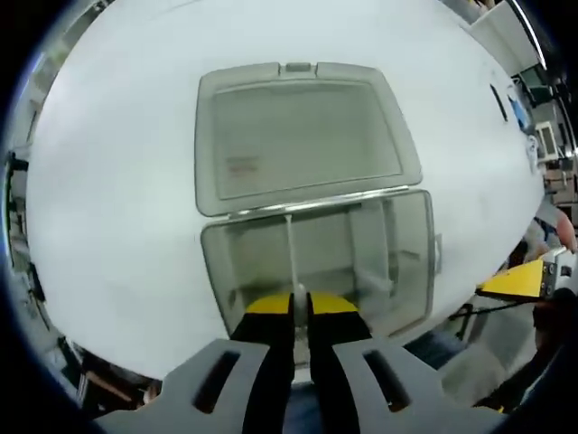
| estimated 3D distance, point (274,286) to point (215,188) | 9.1 cm |
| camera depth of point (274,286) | 15.1 cm |
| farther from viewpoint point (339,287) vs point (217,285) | point (339,287) |
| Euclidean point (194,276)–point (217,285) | 5.3 cm |
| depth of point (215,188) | 11.8 cm |
